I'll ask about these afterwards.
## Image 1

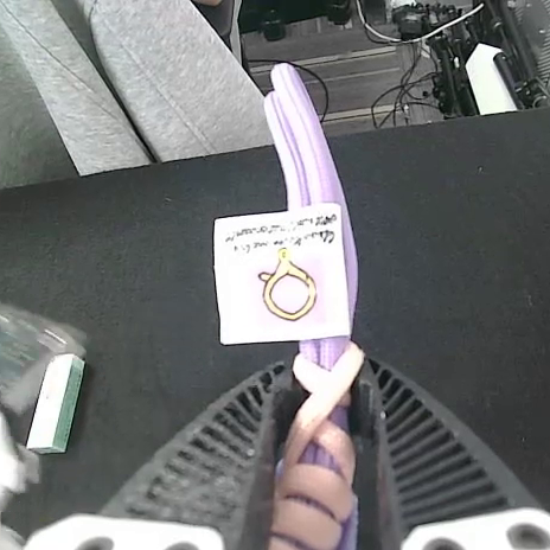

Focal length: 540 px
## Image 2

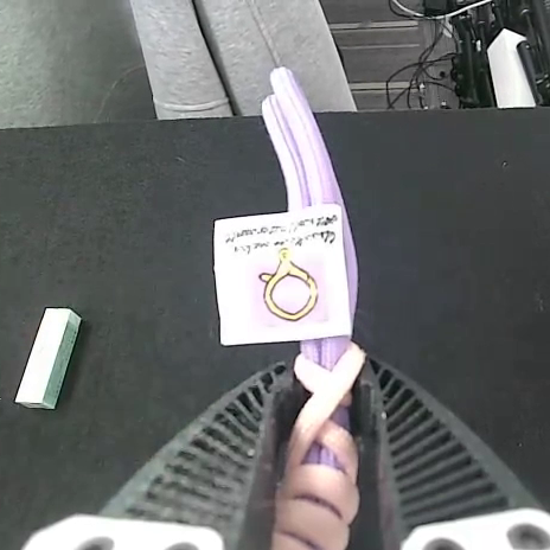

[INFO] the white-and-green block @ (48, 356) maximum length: 0.063 meters
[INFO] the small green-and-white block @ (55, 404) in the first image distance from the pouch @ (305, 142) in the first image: 0.287 meters
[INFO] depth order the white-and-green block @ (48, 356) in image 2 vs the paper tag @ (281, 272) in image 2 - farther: the white-and-green block
